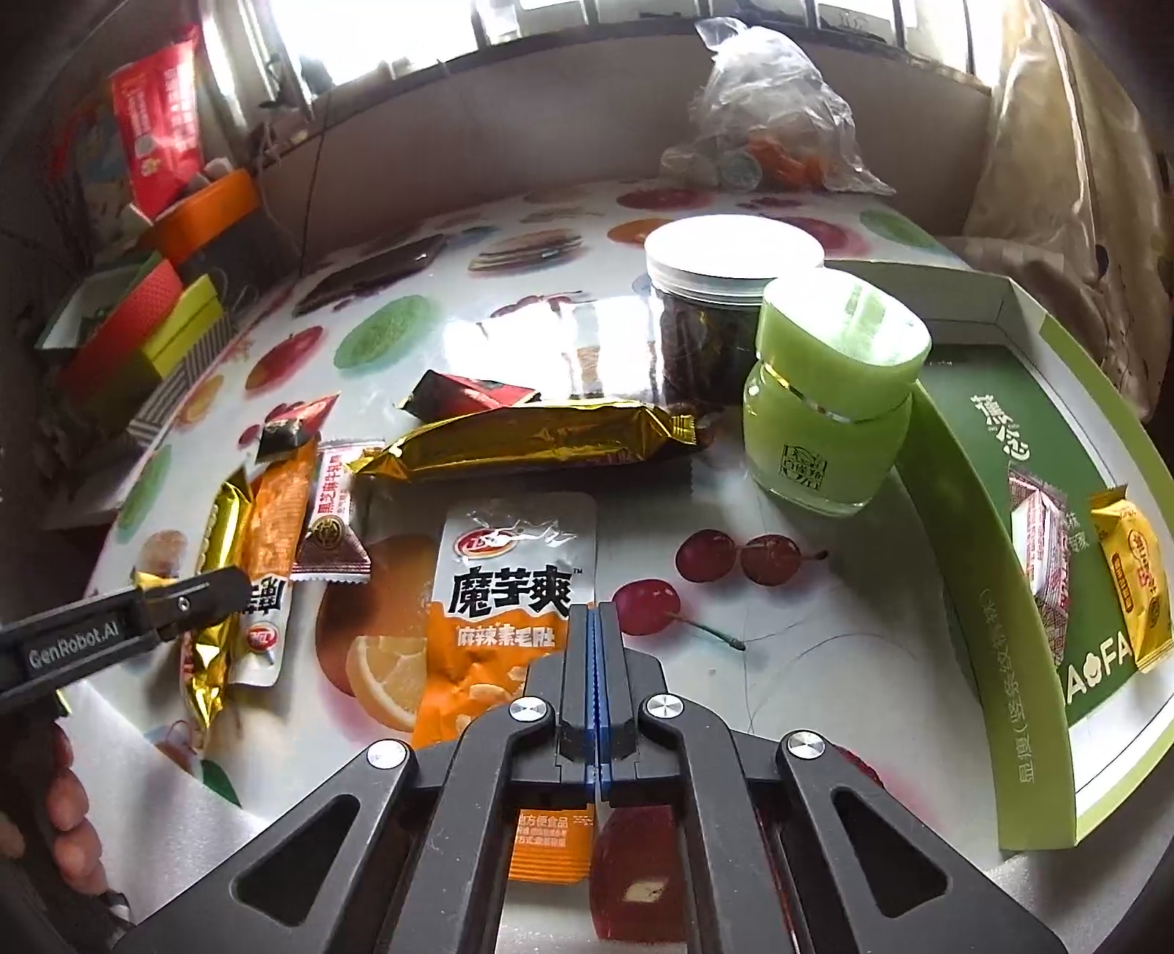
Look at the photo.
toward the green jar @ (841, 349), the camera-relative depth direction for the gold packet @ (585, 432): closer
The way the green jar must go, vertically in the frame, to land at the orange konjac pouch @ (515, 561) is down.
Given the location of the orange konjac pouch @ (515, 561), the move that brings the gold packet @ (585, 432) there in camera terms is 0.023m left, 0.043m down and 0.005m back.
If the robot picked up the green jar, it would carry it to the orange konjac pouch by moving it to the left in the frame.
